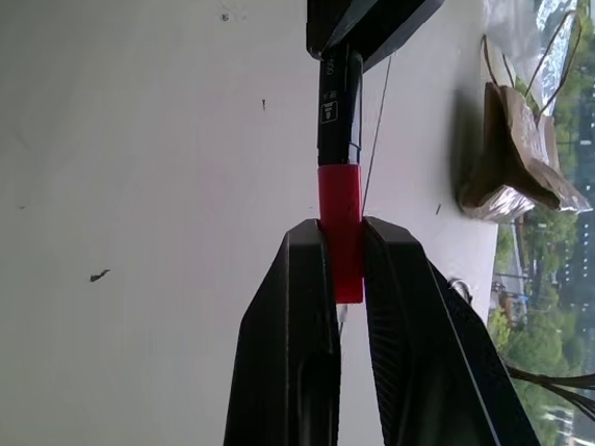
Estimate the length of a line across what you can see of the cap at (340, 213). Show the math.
Real span ≈ 3.2 cm
Endpoints: (339, 164), (342, 302)
Apparent span = √((342 - 339)² + (302 - 164)²) = 138 px
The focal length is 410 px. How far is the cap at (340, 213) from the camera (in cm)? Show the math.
Distance = focal length · real span / apparent span = 410 · 3.2 / 138 = 9.5 cm
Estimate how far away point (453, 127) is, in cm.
40.7
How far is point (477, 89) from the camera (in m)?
0.46
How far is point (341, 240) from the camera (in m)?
0.10
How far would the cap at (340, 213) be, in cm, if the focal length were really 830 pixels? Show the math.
Distance = focal length · real span / apparent span = 830 · 3.2 / 138 = 19.2 cm
